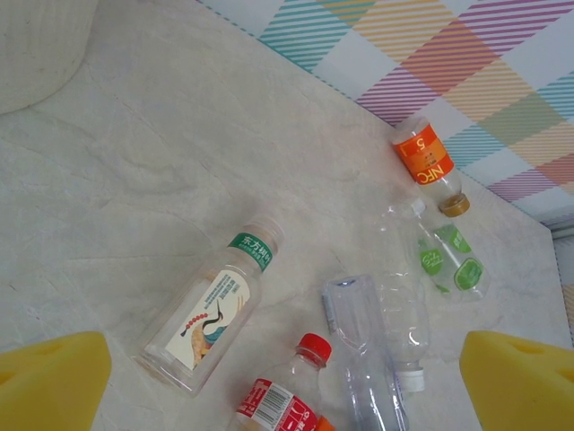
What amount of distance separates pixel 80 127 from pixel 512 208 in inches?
30.12

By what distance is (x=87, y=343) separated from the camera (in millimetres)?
84

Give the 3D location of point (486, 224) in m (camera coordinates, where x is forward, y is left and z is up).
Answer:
(0.635, -0.372, -0.015)

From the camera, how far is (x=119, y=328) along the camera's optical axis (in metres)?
0.28

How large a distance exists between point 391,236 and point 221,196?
9.82 inches

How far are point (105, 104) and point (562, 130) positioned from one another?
64.1 cm

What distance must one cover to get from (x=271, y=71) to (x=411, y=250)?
0.31 metres

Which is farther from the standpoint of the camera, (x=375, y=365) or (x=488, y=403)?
(x=375, y=365)

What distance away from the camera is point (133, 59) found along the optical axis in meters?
0.35

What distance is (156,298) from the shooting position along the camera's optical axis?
0.983ft

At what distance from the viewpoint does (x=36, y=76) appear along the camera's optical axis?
26.0cm

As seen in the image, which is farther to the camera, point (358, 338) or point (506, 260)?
point (506, 260)

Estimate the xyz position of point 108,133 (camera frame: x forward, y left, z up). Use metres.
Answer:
(0.319, 0.159, 0.076)

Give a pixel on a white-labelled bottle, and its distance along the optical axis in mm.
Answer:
(211, 314), 259 mm

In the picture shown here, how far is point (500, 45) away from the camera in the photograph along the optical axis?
43.5cm

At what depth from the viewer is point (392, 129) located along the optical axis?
563mm

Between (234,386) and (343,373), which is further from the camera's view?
(343,373)

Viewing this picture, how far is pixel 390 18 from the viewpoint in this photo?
1.400 feet
